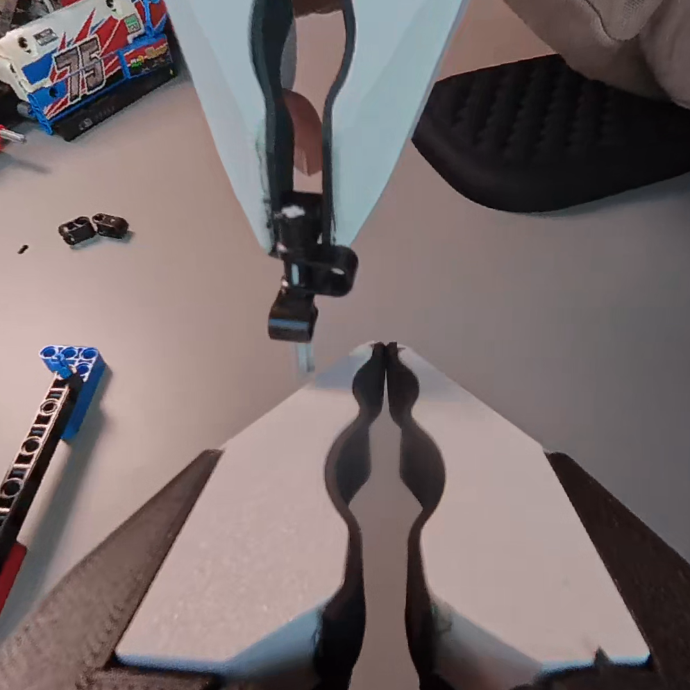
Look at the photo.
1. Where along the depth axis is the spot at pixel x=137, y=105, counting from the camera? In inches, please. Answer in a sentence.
The depth of the spot at pixel x=137, y=105 is 15.0 in.
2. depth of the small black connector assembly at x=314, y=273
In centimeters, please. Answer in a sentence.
In this image, the depth of the small black connector assembly at x=314, y=273 is roughly 11.3 cm.
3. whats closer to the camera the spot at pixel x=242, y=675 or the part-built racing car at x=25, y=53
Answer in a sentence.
Between the spot at pixel x=242, y=675 and the part-built racing car at x=25, y=53, the one closer to the camera is the spot at pixel x=242, y=675.
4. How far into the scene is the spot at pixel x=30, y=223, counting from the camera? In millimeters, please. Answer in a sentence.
The camera is separated from the spot at pixel x=30, y=223 by 305 mm.
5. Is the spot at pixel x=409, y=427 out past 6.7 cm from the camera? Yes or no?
yes
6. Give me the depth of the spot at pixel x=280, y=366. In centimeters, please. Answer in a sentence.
The camera sees the spot at pixel x=280, y=366 at a depth of 23.9 cm.
